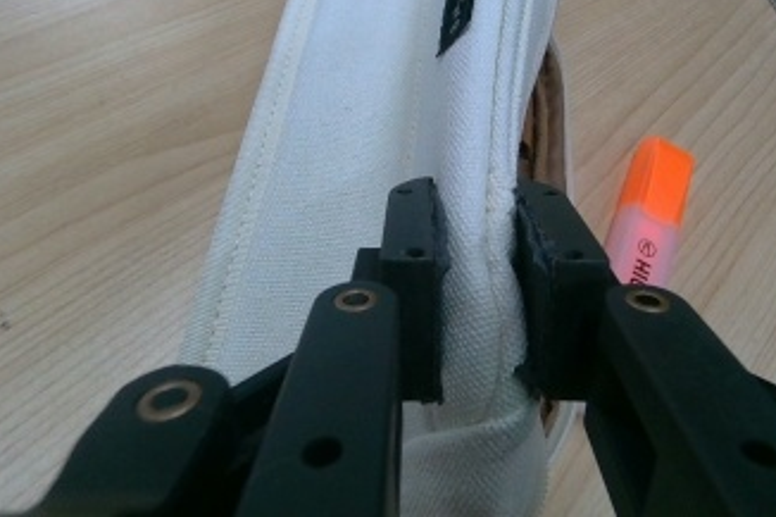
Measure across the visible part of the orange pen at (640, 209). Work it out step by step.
True size ≈ 2.5 cm
Endpoints: (616, 204), (681, 218)
Apparent size = √((681 - 616)² + (218 - 204)²) = 66 px
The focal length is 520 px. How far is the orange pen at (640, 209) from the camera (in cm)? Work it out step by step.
Depth = focal length × true size / apparent size = 520 × 2.5 / 66 = 19.7 cm
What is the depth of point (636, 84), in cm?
24.8
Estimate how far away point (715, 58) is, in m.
0.27
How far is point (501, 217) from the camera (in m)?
0.10
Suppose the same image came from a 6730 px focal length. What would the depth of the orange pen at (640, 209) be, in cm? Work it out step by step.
Depth = focal length × true size / apparent size = 6730 × 2.5 / 66 = 254.9 cm
